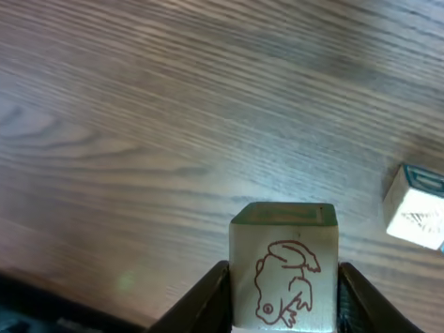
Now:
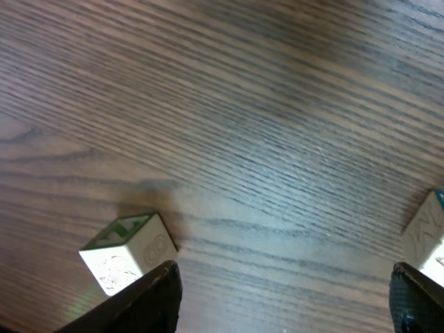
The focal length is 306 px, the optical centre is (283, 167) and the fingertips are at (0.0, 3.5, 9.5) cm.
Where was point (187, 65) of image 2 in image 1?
[210, 78]
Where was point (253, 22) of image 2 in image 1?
[260, 46]
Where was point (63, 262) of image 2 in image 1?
[115, 240]
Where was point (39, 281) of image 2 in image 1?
[96, 258]
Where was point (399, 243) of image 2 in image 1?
[381, 209]
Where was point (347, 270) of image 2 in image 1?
[343, 234]
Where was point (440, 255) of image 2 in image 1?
[404, 211]
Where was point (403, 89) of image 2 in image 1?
[372, 89]
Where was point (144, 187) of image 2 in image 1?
[179, 174]
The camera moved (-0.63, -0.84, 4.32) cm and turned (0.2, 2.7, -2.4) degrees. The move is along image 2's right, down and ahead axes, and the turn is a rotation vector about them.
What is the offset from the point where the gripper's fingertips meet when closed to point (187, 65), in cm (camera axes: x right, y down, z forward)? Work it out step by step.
In image 1: (210, 78)
Lens distortion: small, but the shift is too small to rely on once the turn is undone
Depth ≈ 13.1 cm
Right of the camera = (x − centre x) × depth / focal length = (187 − 283) × 13.1 / 306 = -4.1 cm
Down from the camera = (y − centre y) × depth / focal length = (65 − 167) × 13.1 / 306 = -4.4 cm
From the fingertips = (right, down, depth) − fingertips = (-4.1, -4.4, 13.1) − (0.0, 3.5, 9.5) = (-4.1, -7.9, 3.6) cm
Is that point where the fingertips would close? no
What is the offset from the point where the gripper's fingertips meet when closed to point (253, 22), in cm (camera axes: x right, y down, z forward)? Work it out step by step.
In image 1: (260, 46)
Lens distortion: small
Corrected for the turn = (260, 46) rotated by (-0.2, -2.7, 2.4) degrees = (251, 46)
Shift in y = 46 − 22 = 24 px
Pixels from centre = 46 − 167 = -121 px
Depth = (focal length × move down − pixels from centre × move ahead) / shift = (306 × (-0.84) − (-121) × 4.32) / 24 = (-257.04 − (-522.72)) / 24 = 265.68 / 24 = 11.1 cm
Right of the camera = (x − centre x) × depth / focal length = (253 − 283) × 11.1 / 306 = -1.1 cm
Down from the camera = (y − centre y) × depth / focal length = (22 − 167) × 11.1 / 306 = -5.3 cm
From the fingertips = (right, down, depth) − fingertips = (-1.1, -5.3, 11.1) − (0.0, 3.5, 9.5) = (-1.1, -8.8, 1.6) cm
Is that point where the fingertips would close? no
